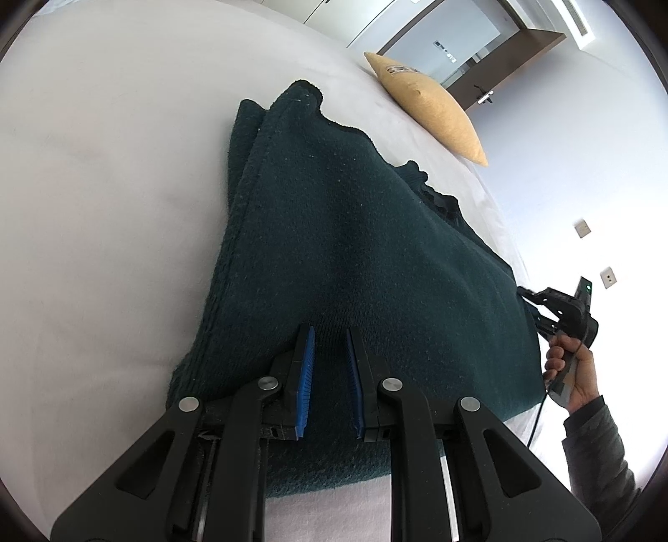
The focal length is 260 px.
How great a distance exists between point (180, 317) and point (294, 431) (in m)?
0.076

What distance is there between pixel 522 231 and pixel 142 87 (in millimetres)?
1868

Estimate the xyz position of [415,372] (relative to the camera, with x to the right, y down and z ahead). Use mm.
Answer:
(51, 60, 135)

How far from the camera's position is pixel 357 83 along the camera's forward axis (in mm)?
460

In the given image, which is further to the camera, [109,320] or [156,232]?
[156,232]

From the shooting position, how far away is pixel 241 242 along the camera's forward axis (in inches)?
4.50

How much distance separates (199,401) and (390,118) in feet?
1.753

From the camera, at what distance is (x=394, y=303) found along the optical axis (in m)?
0.147

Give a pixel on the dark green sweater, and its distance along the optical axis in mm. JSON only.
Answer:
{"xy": [355, 250], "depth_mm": 147}

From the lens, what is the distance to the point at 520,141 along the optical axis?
54.95 inches

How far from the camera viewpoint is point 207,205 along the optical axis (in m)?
0.139

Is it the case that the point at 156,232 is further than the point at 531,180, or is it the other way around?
the point at 531,180

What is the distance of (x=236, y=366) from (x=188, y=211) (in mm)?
91

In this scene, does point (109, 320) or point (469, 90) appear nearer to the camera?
point (109, 320)

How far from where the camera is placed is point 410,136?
1.462 ft

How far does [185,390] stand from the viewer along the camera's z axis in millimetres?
78

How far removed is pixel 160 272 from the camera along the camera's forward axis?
0.106 m

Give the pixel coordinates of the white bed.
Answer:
(105, 209)

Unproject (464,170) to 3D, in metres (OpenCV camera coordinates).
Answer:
(0.417, -0.300, 0.668)
